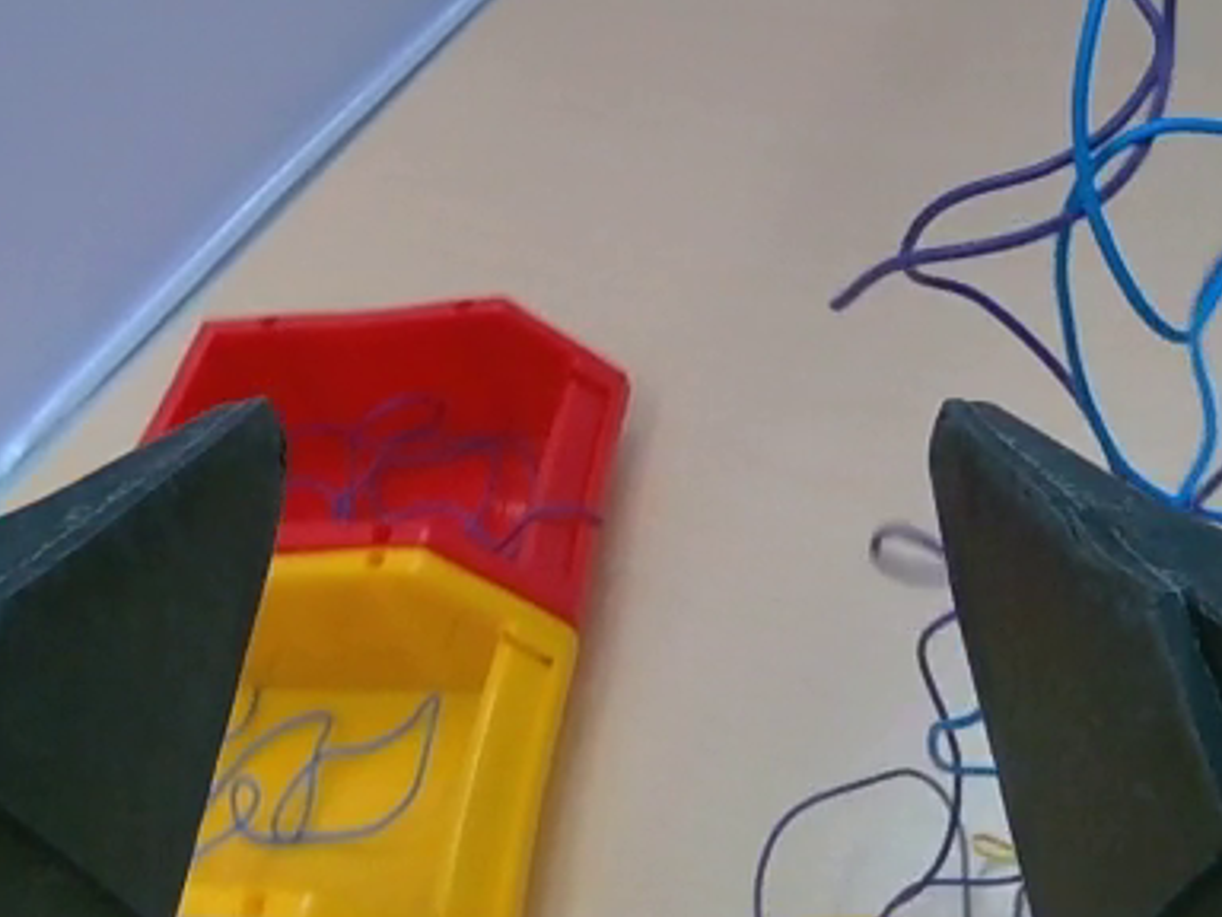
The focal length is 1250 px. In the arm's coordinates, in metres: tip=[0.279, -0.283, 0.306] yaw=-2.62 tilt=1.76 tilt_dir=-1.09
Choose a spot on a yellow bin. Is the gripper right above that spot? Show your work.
Yellow bin: at (383, 762)
Going straight down, the gripper lands: below the image
Error right in the image ≈ -0.160 m
Error up in the image ≈ 0.127 m
Image right, in the arm's axes = (cos(yaw), sin(yaw)) = (cos(-2.62), sin(-2.62)) = (-0.867, -0.498)
Image up, in the arm's axes = (-sin(yaw), cos(yaw)) = (0.498, -0.867)
Move = error right × image right + error up × image up = -0.160 × (-0.867, -0.498) + 0.127 × (0.498, -0.867) = (0.202, -0.030) m
New position = tip + move = (0.279, -0.283) + (0.202, -0.030) = (0.481, -0.313) m
Length of the move = √(0.202² + (-0.030)²) = 0.204 m
Lined up (within 0.02 m)? 0.204 ≥ 0.02, so no
